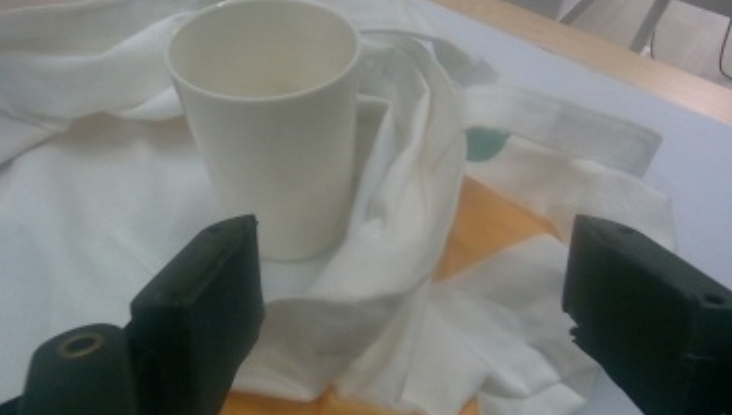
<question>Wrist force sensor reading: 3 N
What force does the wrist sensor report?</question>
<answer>3 N</answer>
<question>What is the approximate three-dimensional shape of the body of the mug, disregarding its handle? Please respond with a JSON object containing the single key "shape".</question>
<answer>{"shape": "tapered cylinder"}</answer>
<question>The cup at (272, 115) vs the spot at (453, 117), which is nearer the lens?</question>
<answer>The cup at (272, 115).</answer>
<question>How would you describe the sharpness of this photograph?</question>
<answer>The photograph is somewhat soft and slightly blurred, with little fine detail.</answer>
<question>Depth reading at the spot at (705, 409)? Answer in centimetres. No need to be exact. Don't use digits.</question>
<answer>Seven centimetres.</answer>
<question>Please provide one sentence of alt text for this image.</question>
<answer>A white mug stands on crumpled white and orange fabric, with two dark gripper fingers in the foreground.</answer>
<question>What's the distance to the spot at (155, 215) from the camera position? Answer in centimetres. No need to be exact. Don't use digits.</question>
<answer>Twenty-three centimetres.</answer>
